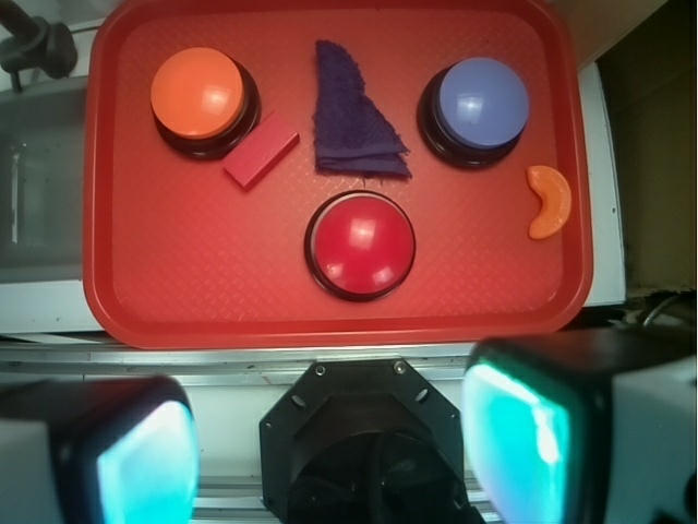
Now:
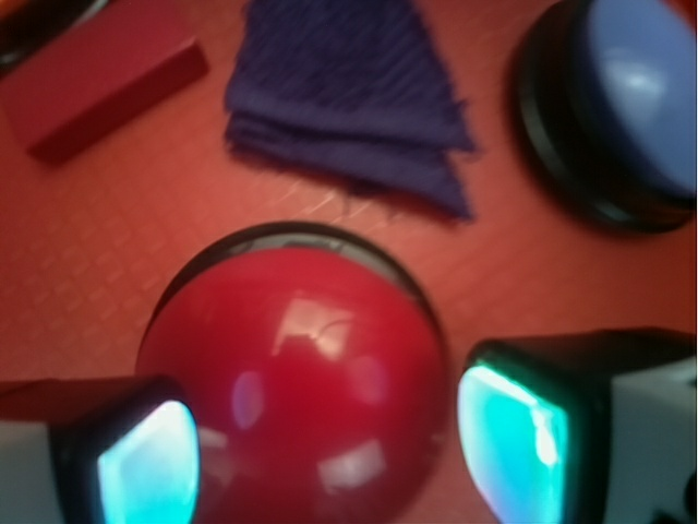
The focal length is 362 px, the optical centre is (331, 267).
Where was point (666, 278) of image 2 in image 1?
[503, 181]
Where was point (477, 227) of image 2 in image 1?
[414, 179]
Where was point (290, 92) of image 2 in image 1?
[337, 145]
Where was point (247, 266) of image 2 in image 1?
[343, 205]
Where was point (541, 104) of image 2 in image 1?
[429, 127]
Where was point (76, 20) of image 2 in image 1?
[246, 131]
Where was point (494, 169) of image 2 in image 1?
[418, 155]
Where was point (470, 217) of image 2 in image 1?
[411, 176]
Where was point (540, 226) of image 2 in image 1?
[441, 173]
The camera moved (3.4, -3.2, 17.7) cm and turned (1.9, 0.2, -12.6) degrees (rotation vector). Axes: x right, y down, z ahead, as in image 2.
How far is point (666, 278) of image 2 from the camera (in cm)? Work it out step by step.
Same point in image 1: (503, 181)
Lens distortion: too large to triangulate
Depth by eye: about 11.5 cm
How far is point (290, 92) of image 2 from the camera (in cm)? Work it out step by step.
Same point in image 1: (337, 145)
Lens distortion: small
Corrected for the turn = (337, 145) rotated by (-1.9, -0.2, 12.6) degrees = (361, 162)
Disparity in x = 361 - 290 = 71 px
Pixels from centre = 361 - 331 = 30 px
Depth = (focal length * move right - pixels from centre * move ahead) / disparity = (362 * 3.4 - 30 * 17.7) / 71 = (1230.8 - 531) / 71 = 699.8 / 71 = 9.9 cm
